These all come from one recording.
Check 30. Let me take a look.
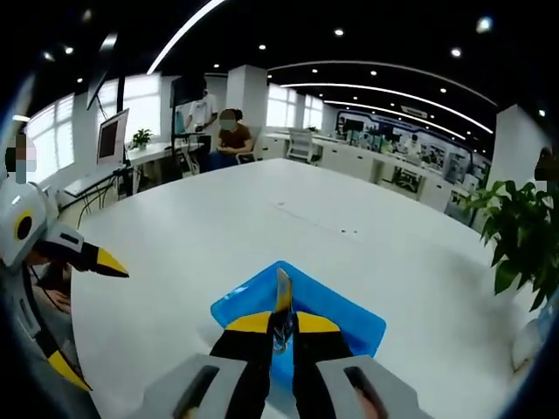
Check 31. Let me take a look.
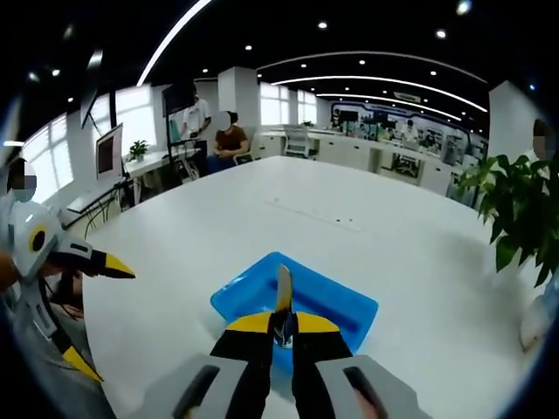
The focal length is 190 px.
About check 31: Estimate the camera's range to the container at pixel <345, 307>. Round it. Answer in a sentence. In camera coordinates, the container at pixel <345, 307> has a depth of 0.2 m.
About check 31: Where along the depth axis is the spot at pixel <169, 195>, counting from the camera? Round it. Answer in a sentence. The distance from the camera to the spot at pixel <169, 195> is 0.6 m.
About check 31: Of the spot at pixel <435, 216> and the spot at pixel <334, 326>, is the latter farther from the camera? Nope
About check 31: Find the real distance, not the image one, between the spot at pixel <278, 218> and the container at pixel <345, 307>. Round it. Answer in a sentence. The actual distance between the spot at pixel <278, 218> and the container at pixel <345, 307> is close to 0.3 m.
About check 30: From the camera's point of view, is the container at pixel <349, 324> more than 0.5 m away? Nope
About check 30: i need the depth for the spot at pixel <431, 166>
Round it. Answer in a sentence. The spot at pixel <431, 166> appears at a camera distance of 3.1 m.
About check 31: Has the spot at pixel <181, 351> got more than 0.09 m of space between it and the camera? Yep
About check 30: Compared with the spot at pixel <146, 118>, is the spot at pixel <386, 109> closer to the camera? Nope
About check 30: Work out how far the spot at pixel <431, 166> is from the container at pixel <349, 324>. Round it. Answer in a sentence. The real-world distance between the spot at pixel <431, 166> and the container at pixel <349, 324> is approximately 4.7 m.
